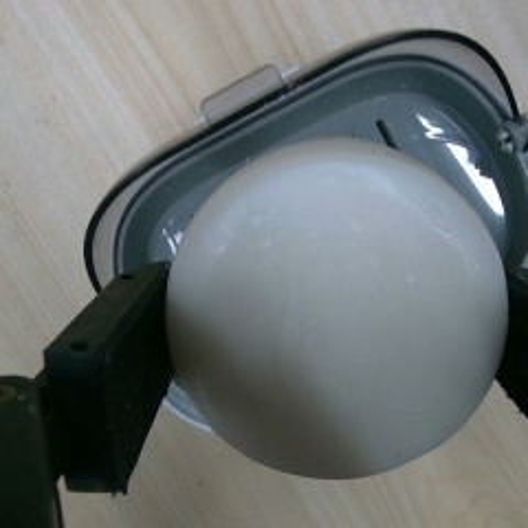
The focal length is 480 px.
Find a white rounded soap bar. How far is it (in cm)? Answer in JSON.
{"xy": [337, 293], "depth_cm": 7.4}
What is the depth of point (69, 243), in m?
0.184
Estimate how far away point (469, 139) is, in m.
0.160
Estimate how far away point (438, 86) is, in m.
0.154
